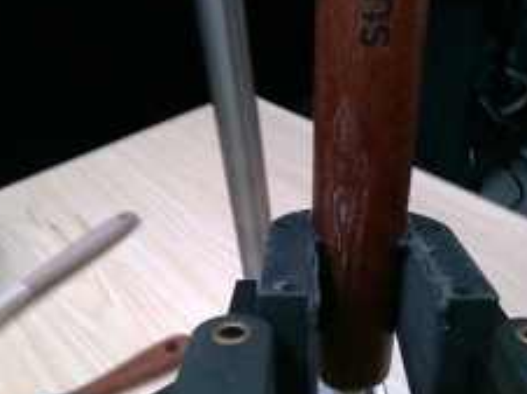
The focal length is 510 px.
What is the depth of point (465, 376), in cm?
7.6
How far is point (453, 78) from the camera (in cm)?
141.3
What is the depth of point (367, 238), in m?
0.09
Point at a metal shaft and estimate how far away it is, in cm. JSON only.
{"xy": [218, 15], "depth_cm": 19.2}
